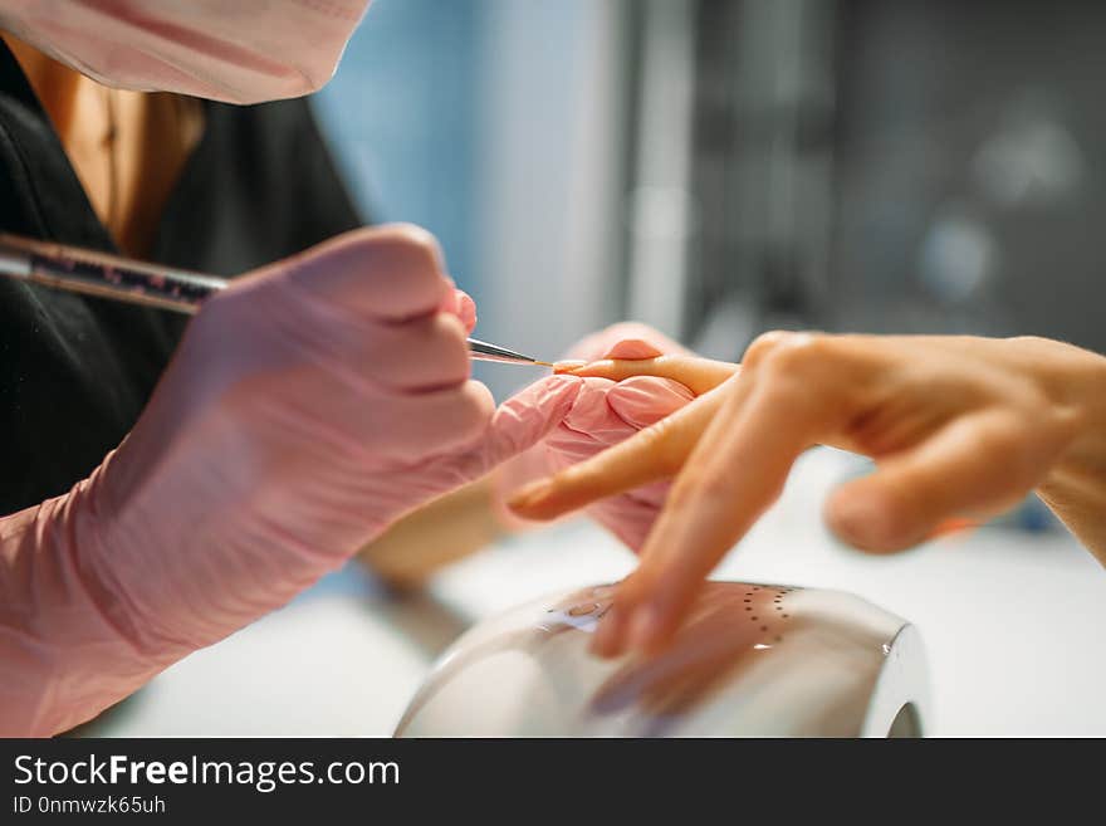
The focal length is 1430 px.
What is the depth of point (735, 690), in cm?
45.9
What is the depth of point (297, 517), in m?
0.456
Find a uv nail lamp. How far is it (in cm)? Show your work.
Pixel: (686, 680)
Opposite edges: (415, 695), (924, 661)
Apparent size = √((924 − 415)² + (695 − 661)²) = 510 px
Actual size ≈ 17.0 cm
Distance = focal length × actual size / apparent size = 1430 × 17.0 / 510 = 47.7 cm
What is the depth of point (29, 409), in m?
0.584
